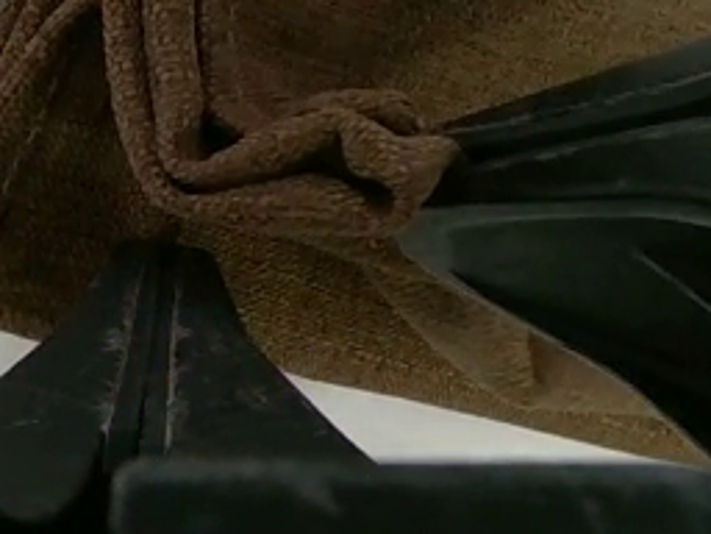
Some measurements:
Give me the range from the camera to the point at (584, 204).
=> 4.1 inches
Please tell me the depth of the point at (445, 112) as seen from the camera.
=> 6.4 inches
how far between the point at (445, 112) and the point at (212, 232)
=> 1.5 inches
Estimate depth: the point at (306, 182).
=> 4.9 inches
